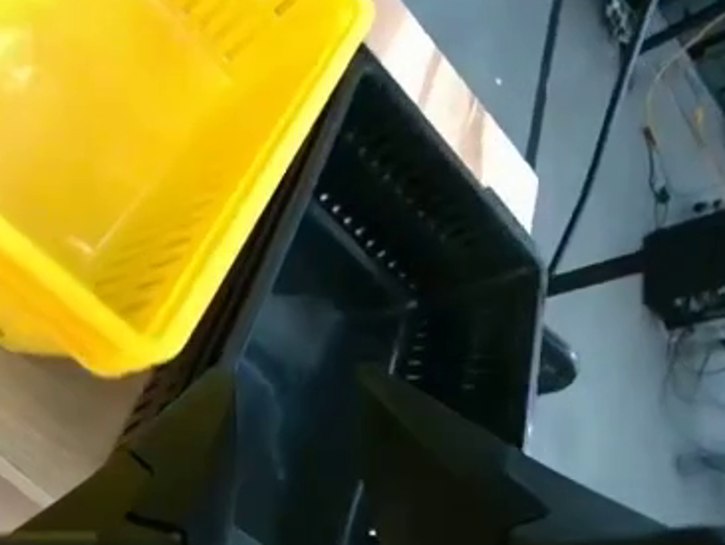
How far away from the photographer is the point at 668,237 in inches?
123.92

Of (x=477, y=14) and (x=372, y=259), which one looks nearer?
(x=372, y=259)

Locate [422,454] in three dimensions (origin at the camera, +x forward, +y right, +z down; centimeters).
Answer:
(7.8, 0.7, 2.1)

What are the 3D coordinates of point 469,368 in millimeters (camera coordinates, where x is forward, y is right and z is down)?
(250, 38, 36)

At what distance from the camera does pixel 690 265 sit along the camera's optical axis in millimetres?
3028

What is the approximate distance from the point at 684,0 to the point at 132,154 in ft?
12.519

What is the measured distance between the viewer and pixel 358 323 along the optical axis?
10.47 inches

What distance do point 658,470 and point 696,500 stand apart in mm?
322

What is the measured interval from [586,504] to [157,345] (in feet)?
0.260

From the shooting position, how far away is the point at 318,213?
0.263 m

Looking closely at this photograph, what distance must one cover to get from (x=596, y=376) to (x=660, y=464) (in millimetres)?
492

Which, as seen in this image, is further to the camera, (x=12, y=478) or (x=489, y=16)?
(x=489, y=16)

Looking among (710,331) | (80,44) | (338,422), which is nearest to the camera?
(80,44)

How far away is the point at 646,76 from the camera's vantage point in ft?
12.307

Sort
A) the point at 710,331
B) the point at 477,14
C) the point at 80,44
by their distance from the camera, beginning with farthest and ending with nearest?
the point at 710,331 → the point at 477,14 → the point at 80,44

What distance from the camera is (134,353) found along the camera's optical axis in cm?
11.4

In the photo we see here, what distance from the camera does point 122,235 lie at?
0.190m

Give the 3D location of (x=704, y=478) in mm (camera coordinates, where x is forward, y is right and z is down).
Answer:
(2949, 1399, 860)

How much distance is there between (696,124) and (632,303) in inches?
56.43

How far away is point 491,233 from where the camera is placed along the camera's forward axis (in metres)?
0.262

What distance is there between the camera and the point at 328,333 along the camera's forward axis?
0.253 meters

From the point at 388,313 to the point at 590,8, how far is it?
387.8cm

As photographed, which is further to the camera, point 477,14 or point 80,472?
point 477,14
